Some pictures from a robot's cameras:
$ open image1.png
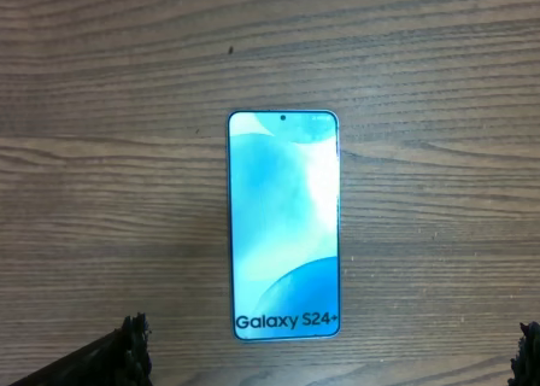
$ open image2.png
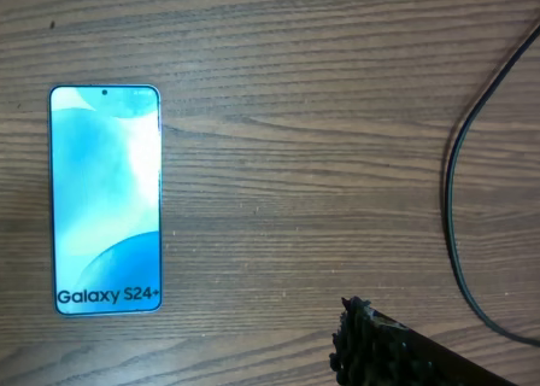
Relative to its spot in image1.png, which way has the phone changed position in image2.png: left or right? left
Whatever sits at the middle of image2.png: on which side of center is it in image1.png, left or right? right
